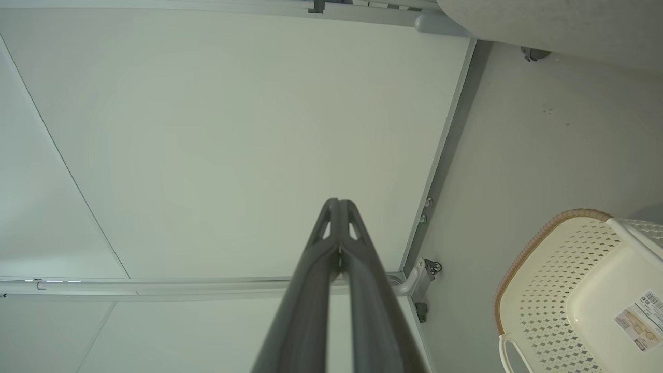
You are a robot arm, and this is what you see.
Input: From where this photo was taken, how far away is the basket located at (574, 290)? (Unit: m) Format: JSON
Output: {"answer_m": 0.431}
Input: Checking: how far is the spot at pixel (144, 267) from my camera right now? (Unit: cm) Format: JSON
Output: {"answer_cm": 102.2}
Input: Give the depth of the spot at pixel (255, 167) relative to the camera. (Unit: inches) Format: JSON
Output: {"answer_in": 32.0}
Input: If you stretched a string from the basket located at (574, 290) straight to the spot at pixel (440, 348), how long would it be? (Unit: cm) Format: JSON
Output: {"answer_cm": 65.6}
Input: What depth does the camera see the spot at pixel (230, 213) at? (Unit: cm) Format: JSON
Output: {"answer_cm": 90.3}
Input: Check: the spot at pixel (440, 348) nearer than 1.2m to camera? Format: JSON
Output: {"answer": true}
